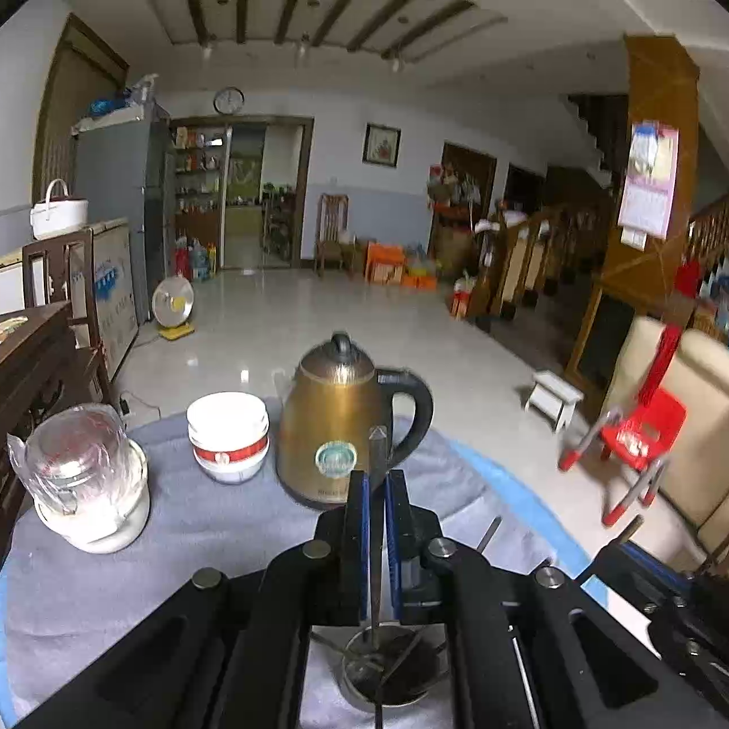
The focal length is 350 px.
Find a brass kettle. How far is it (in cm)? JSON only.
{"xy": [338, 397], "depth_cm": 41.1}
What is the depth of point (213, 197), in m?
3.605
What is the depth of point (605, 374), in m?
1.952
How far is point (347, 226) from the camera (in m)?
4.237
